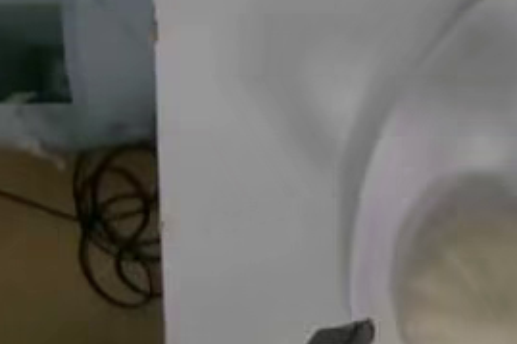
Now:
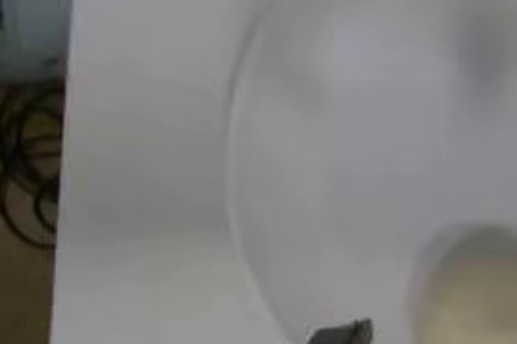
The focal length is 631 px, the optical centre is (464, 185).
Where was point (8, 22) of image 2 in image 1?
[75, 93]
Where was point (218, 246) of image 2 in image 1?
out of view
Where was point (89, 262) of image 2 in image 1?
out of view
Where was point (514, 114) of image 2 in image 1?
out of view
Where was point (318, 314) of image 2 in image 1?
out of view
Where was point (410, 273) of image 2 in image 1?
out of view
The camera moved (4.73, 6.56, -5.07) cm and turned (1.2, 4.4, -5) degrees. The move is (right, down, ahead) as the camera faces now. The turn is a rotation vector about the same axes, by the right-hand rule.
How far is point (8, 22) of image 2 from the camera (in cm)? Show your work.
In image 1: (75, 93)
Lens distortion: too large to triangulate
Estimated depth ~ 81.4 cm
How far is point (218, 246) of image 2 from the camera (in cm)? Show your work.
In image 1: out of view, so can't triangulate
Estimated depth ~ 34.6 cm
